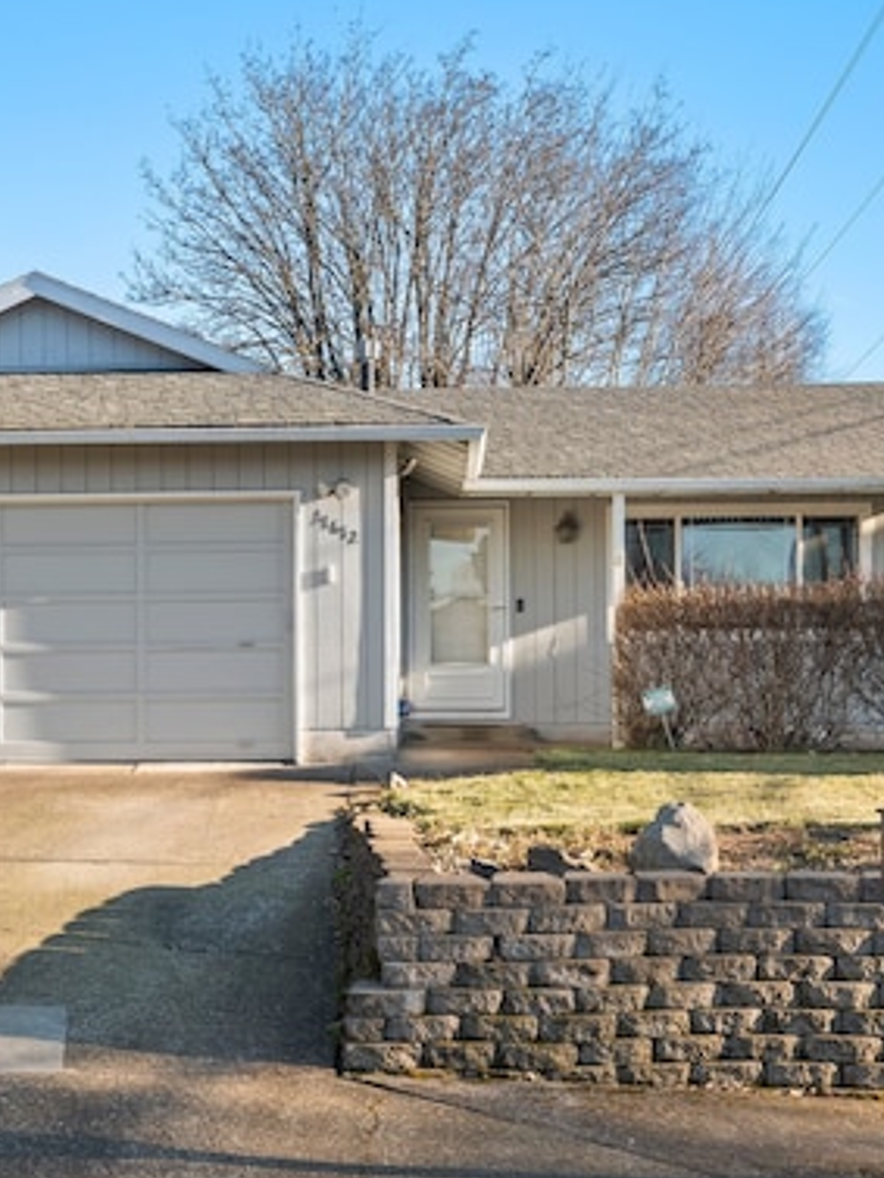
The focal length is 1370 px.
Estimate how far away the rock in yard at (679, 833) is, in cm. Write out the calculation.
Endpoints: (630, 848), (719, 848)
True size ≈ 33.1 cm
Apparent size = 719 − 630 = 89 px
Depth = focal length × true size ÷ apparent size = 1370 × 33.1 ÷ 89 = 509.5 cm
